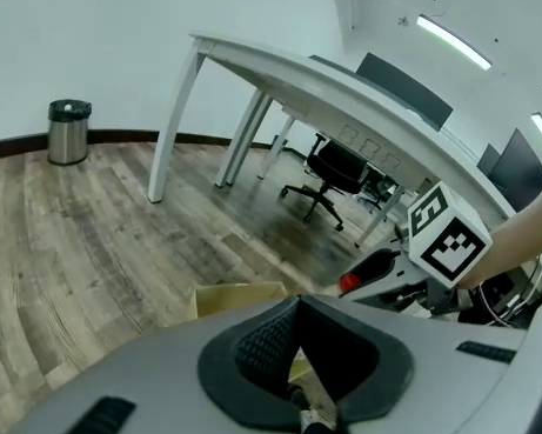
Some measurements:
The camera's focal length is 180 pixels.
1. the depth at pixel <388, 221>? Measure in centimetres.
Looks like 304.9 cm.
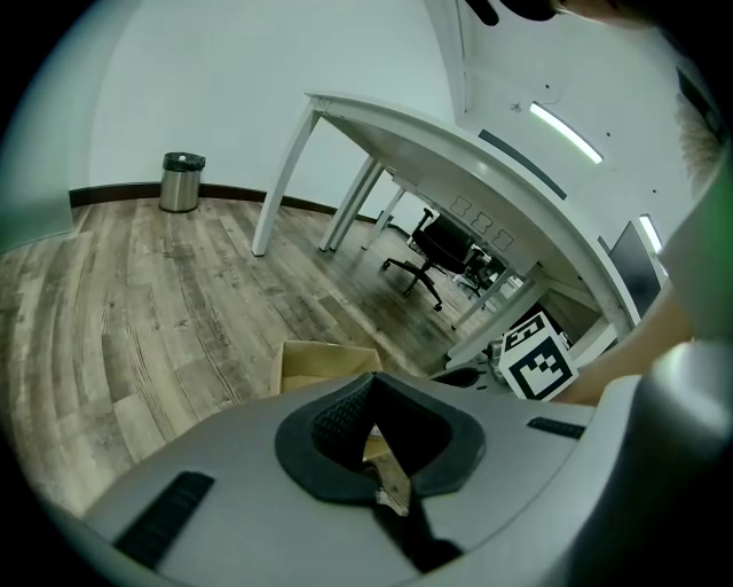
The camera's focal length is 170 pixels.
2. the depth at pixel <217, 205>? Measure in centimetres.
Looks like 83.8 cm.
